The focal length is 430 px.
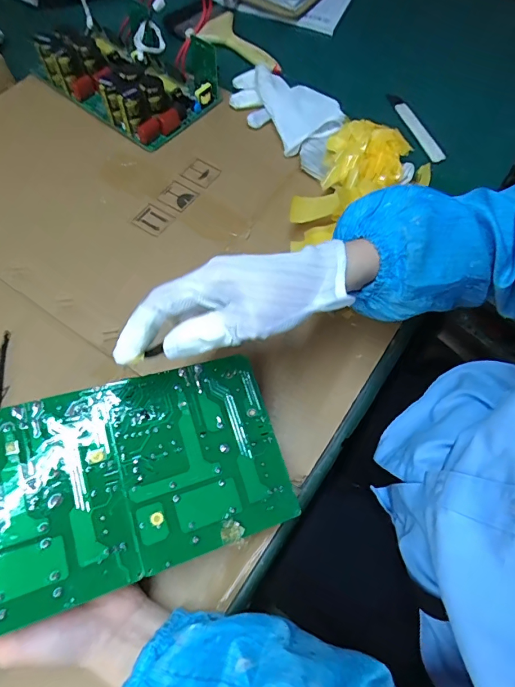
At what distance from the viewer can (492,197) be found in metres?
0.348

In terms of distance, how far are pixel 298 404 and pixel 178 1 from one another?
28.30 inches

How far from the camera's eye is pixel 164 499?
30.8 cm

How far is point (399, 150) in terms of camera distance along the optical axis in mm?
489

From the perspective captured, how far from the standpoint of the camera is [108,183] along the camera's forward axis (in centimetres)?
52.3

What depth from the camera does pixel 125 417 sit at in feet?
1.058

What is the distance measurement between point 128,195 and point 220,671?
1.573ft

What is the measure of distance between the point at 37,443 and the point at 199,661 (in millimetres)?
181

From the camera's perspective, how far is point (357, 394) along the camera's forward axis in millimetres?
411

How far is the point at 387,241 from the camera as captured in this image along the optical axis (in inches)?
11.87

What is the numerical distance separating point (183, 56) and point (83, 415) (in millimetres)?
531

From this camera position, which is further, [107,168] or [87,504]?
[107,168]

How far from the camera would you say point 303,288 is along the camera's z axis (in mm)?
280

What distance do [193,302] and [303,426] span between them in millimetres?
181

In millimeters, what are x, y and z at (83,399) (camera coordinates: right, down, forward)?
(-130, 42, 320)

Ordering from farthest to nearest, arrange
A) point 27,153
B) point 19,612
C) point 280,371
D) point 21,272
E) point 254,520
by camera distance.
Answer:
point 27,153 > point 21,272 > point 280,371 > point 254,520 > point 19,612

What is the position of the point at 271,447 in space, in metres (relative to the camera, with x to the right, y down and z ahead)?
(0.011, 0.084, 0.345)

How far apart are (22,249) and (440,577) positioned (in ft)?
1.658

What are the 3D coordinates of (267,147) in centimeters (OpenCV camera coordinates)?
(1.4, -28.0, 61.3)

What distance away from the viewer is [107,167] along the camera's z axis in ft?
1.749

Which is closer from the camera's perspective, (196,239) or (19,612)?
(19,612)

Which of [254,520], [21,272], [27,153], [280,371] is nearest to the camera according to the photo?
[254,520]

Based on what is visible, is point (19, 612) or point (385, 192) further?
point (385, 192)
